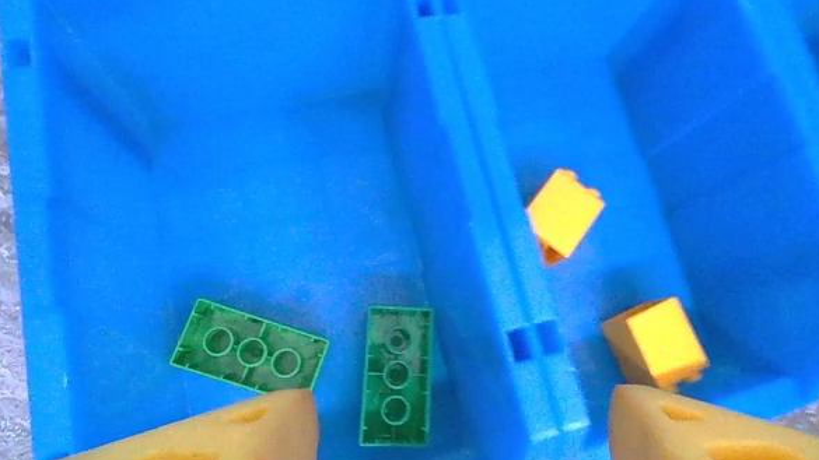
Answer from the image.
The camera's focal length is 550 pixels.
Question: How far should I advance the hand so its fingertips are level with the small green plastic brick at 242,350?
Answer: 13.3 cm

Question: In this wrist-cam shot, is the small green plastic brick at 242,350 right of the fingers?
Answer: no

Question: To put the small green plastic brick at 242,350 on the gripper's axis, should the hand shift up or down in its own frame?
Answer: down

